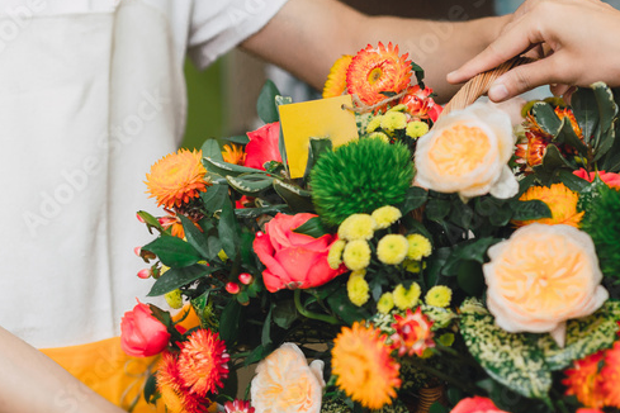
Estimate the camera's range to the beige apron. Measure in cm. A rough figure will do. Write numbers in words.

One hundred sixty-four centimetres.

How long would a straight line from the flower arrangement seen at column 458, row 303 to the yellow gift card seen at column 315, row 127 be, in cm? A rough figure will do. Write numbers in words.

Seventeen centimetres.

